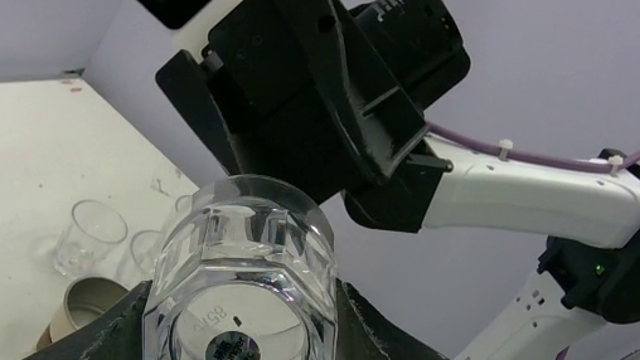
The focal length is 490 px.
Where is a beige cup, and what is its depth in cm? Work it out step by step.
Position in the image: (91, 296)
Edge pixels: (42, 332), (111, 281)
Span in the image = √((111 - 42)² + (332 - 281)²) = 86 px
True span ≈ 7.4 cm
Depth = focal length · true span / span in the image = 490 · 7.4 / 86 = 42.2 cm
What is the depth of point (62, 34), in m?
0.80
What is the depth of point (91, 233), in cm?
56.0
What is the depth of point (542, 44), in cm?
68.7
